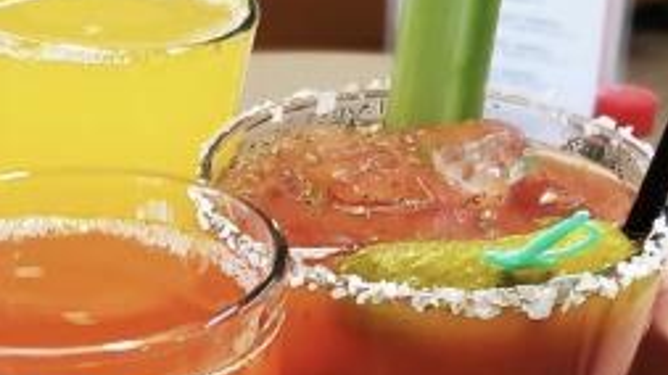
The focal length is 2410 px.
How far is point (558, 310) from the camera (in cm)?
43.4
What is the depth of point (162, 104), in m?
0.484
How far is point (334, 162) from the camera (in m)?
0.472
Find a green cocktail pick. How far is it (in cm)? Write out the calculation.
Position in the image: (547, 244)
Edges: (492, 265), (598, 228)
Apparent size = sqrt((598 - 492)^2 + (265 - 228)^2) = 112 px
Real size: about 2.0 cm
Depth = focal length * real size / apparent size = 2410 * 2.0 / 112 = 43.0 cm
